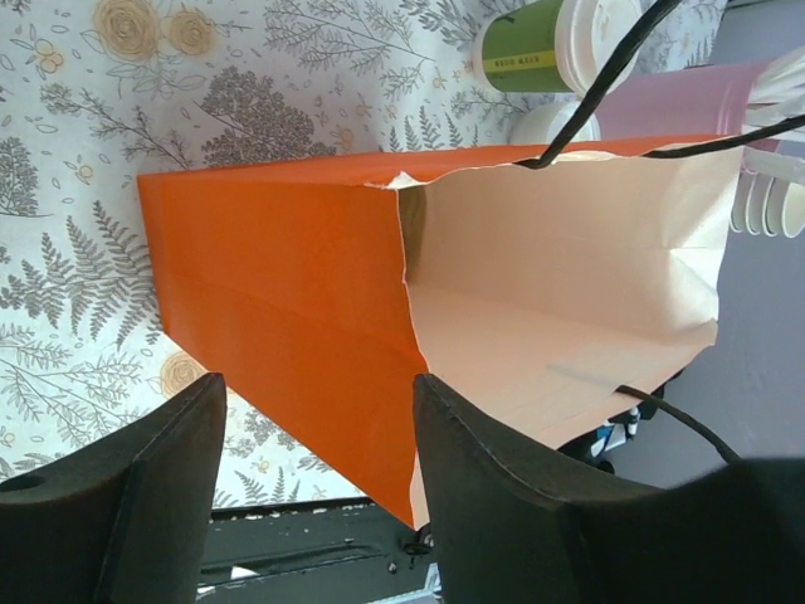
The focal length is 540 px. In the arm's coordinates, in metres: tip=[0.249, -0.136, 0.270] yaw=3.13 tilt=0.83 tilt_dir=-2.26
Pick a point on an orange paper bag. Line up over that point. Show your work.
Orange paper bag: at (555, 302)
Going straight down, the gripper lands at: (101, 252)
Gap right in the image: about 0.230 m
Gap up in the image: about -0.026 m
Image right, in the arm's axes = (cos(yaw), sin(yaw)) = (cos(3.13), sin(3.13)) = (-1.000, 0.012)
Image up, in the arm's axes = (-sin(yaw), cos(yaw)) = (-0.012, -1.000)
Move = gap right * image right + gap up * image up = 0.230 * (-1.000, 0.012) + (-0.026) * (-0.012, -1.000) = (-0.230, 0.029) m
Target = tip + move = (0.249, -0.136) + (-0.230, 0.029) = (0.019, -0.107) m
Distance to move = sqrt((-0.230)^2 + 0.029^2) = 0.232 m
Lined up before the move (within 0.02 m)? 0.232 >= 0.02, so no
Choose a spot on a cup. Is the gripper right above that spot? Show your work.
Cup: at (547, 44)
Going straight down, the gripper lands at: (101, 252)
Gap right in the image: about 0.324 m
Gap up in the image: about 0.151 m
Image right, in the arm's axes = (cos(yaw), sin(yaw)) = (cos(3.13), sin(3.13)) = (-1.000, 0.012)
Image up, in the arm's axes = (-sin(yaw), cos(yaw)) = (-0.012, -1.000)
Move = gap right * image right + gap up * image up = 0.324 * (-1.000, 0.012) + 0.151 * (-0.012, -1.000) = (-0.326, -0.147) m
Target = tip + move = (0.249, -0.136) + (-0.326, -0.147) = (-0.077, -0.283) m
Distance to move = sqrt((-0.326)^2 + (-0.147)^2) = 0.358 m
Lined up (within 0.02 m)? 0.358 >= 0.02, so no
